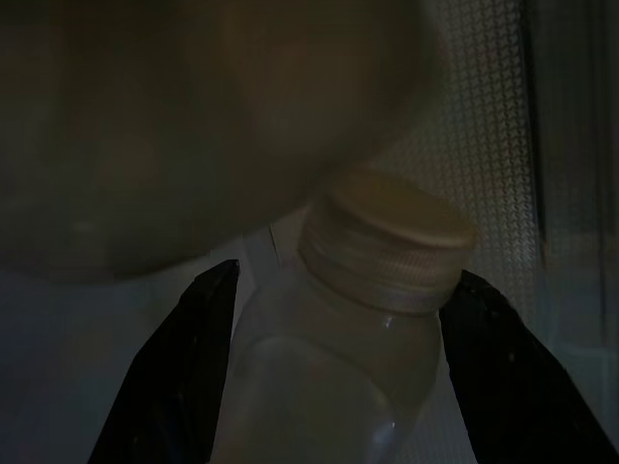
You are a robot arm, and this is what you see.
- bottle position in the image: (357, 335)
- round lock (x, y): not found
